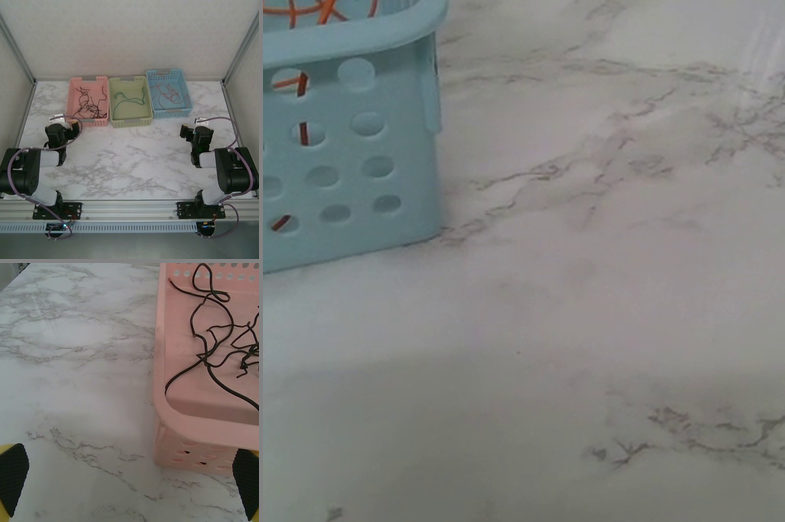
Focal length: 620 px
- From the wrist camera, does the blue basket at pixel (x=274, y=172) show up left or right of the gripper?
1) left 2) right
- 1) left
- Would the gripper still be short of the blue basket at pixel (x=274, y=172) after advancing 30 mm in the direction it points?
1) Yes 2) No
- 1) Yes
